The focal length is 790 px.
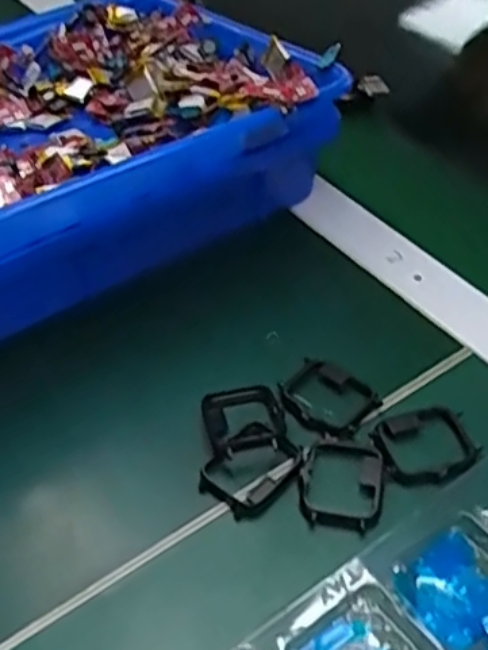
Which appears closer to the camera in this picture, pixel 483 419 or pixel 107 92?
pixel 483 419

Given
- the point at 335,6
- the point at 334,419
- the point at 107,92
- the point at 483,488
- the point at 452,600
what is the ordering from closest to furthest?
the point at 452,600 < the point at 483,488 < the point at 334,419 < the point at 107,92 < the point at 335,6

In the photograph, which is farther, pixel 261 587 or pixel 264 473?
pixel 264 473

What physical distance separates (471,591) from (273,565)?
3.24 inches

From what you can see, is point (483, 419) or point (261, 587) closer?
point (261, 587)

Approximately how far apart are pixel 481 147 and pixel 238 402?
1.406 metres

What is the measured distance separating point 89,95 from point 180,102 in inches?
3.31

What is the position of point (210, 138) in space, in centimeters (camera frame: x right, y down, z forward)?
(-1.7, -9.6, 41.0)

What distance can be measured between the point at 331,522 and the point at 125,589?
0.310 feet

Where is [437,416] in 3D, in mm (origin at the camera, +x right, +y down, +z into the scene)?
(95, 45, 384)

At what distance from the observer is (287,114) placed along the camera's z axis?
1.388ft

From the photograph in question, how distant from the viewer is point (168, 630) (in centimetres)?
31.3

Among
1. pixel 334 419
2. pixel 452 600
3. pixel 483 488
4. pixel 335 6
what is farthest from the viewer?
pixel 335 6

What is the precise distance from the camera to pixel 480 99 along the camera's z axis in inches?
62.67

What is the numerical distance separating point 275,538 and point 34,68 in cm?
35.8

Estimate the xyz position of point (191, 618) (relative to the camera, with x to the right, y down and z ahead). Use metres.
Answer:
(-0.021, 0.119, 0.314)

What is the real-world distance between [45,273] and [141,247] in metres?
0.058

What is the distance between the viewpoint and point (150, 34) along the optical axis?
534mm

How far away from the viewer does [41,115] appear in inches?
20.02

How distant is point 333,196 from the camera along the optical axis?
0.525m

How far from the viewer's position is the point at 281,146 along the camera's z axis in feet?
1.479

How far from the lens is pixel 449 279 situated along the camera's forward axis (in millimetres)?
465

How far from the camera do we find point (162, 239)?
1.479 ft
